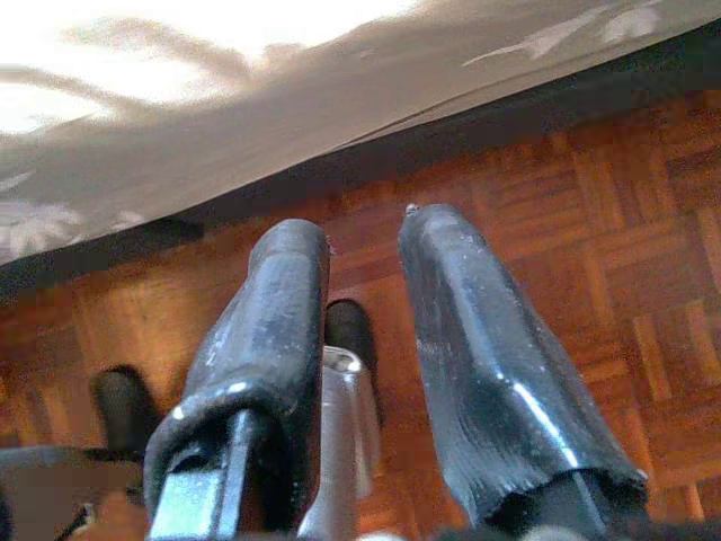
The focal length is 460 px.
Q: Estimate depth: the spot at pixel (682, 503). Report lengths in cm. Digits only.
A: 69.6
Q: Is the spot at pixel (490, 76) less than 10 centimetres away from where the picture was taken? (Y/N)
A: N
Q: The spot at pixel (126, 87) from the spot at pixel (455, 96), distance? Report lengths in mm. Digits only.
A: 230
